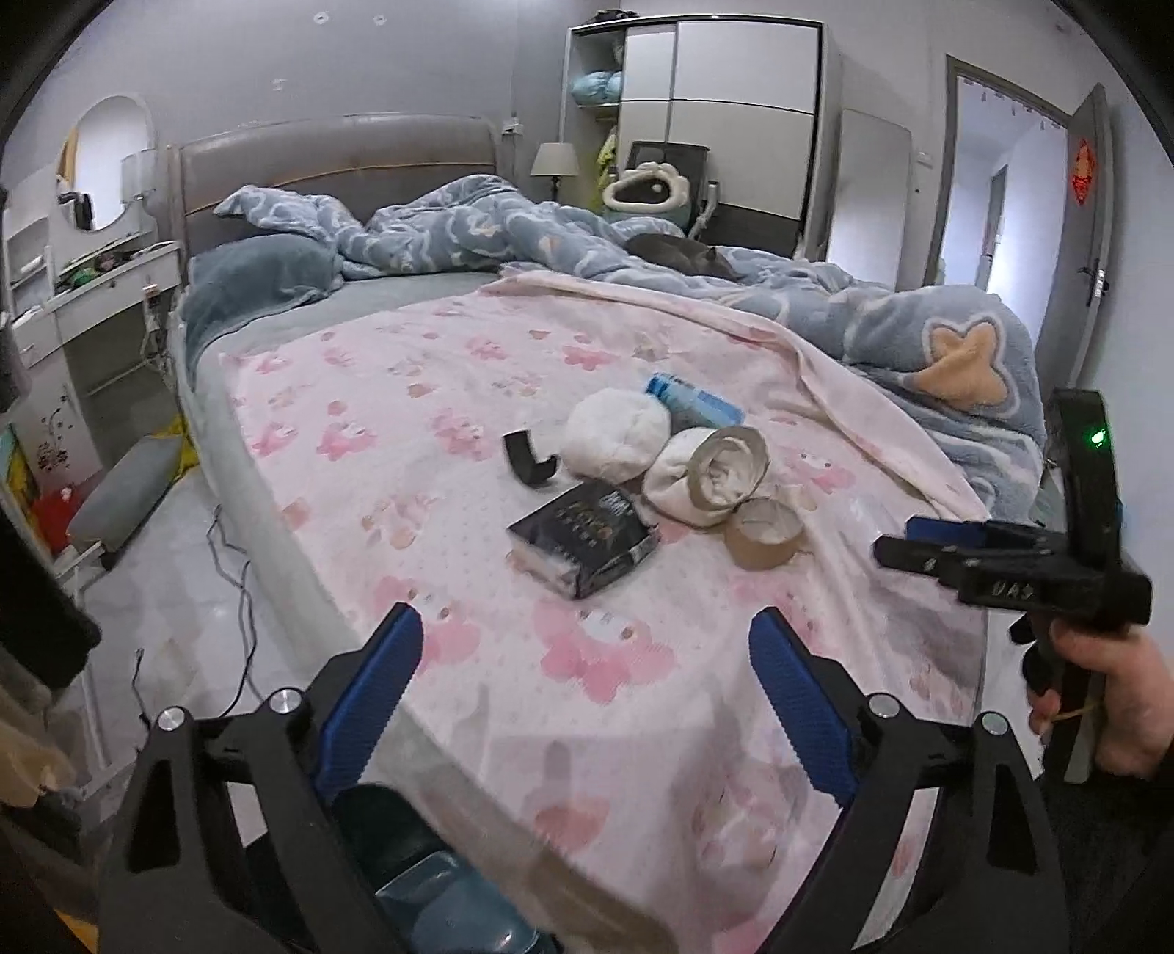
- width across the black packet: 7 cm
- the pink blanket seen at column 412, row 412 camera range: 38 cm
- farther one between the black packet and the wardrobe: the wardrobe
- the black clip observed depth: 31 cm
